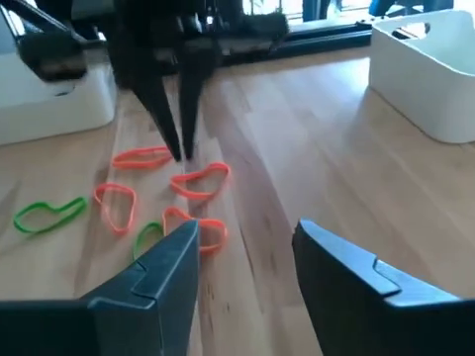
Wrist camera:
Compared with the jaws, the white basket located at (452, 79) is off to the right.
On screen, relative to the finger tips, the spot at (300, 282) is lower.
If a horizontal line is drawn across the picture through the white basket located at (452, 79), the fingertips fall below it.
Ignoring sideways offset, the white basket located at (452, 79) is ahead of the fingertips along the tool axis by 0.224m.
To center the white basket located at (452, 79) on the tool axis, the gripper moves 0.213m to the right and 0.037m up.
